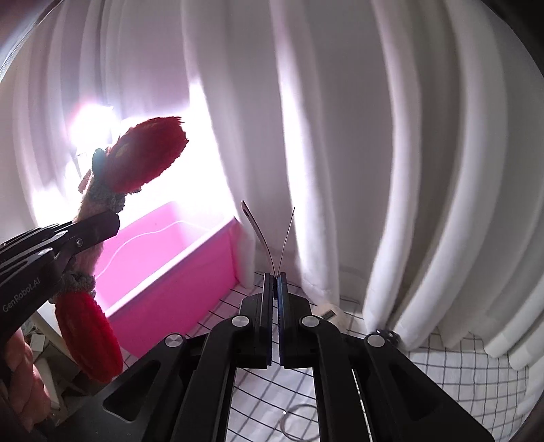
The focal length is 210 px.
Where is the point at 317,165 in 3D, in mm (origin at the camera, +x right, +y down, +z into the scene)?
(56, -85, 251)

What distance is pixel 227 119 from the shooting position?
0.988ft

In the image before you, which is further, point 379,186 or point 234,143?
point 234,143

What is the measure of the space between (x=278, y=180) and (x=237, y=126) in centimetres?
12.1

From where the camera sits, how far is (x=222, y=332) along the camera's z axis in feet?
0.23

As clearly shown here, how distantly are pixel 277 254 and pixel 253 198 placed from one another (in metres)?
0.15

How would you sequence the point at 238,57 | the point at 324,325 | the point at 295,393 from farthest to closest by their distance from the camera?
the point at 295,393 > the point at 238,57 > the point at 324,325

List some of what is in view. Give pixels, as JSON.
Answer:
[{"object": "checked worktop", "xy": [459, 357]}, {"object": "thin metal hair clip", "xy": [262, 239]}]

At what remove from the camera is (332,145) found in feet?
0.88

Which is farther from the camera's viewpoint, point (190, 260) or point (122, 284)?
point (122, 284)

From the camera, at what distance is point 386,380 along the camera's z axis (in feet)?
0.15

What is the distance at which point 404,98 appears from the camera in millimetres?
151

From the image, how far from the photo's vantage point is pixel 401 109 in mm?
160

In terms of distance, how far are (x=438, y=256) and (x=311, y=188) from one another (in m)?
0.20

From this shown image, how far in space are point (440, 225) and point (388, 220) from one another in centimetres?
7.4

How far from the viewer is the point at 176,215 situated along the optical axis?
0.52 meters

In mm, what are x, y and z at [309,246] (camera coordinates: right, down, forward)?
(59, 23, 340)

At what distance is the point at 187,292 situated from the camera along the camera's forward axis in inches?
13.84
